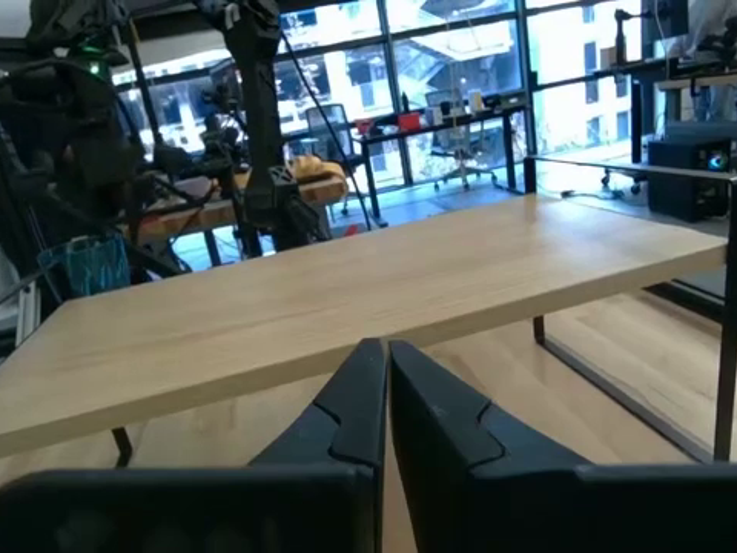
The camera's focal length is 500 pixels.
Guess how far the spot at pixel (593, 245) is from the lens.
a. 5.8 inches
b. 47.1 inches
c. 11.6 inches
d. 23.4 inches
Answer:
c
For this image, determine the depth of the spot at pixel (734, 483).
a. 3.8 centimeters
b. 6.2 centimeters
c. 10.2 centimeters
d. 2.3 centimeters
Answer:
a
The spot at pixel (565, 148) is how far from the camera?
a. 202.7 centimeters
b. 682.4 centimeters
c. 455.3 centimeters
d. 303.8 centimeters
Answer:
c
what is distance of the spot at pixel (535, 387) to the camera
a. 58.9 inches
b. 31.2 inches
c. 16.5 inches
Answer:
c
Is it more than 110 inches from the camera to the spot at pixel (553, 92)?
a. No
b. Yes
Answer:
b
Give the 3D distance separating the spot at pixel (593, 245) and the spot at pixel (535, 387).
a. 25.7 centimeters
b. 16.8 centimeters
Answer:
b
